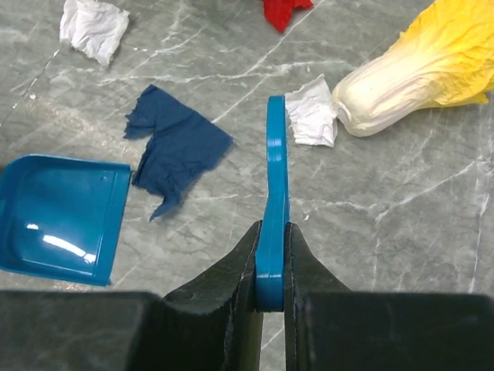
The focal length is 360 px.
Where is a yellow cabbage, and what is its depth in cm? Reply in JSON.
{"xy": [435, 58], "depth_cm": 37.9}
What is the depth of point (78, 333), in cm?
3.1
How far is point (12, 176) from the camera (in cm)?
35.2
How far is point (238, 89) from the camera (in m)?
0.424
